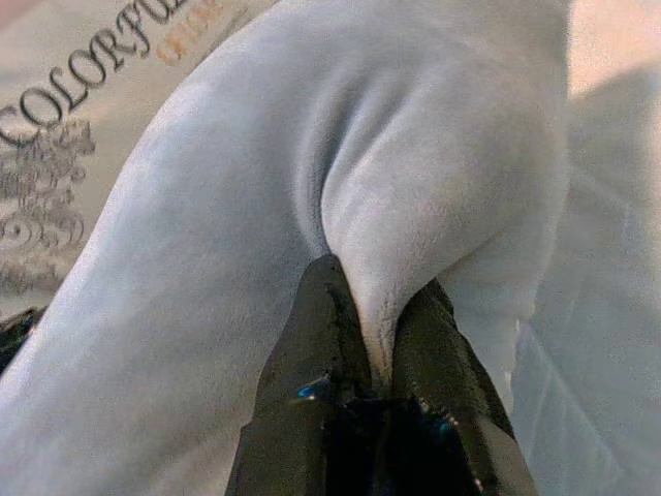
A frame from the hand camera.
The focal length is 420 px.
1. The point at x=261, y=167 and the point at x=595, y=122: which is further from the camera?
As for the point at x=261, y=167 and the point at x=595, y=122, the farther away is the point at x=595, y=122.
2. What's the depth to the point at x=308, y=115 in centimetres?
The distance from the camera to the point at x=308, y=115 is 11.0 cm.
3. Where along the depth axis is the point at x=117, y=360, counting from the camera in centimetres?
Relative to the camera, the point at x=117, y=360 sits at a depth of 9.2 cm.
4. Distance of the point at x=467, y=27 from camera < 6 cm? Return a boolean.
False
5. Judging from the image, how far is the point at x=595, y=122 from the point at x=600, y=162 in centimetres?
The straight-line distance between the point at x=595, y=122 and the point at x=600, y=162 is 4.2 cm.
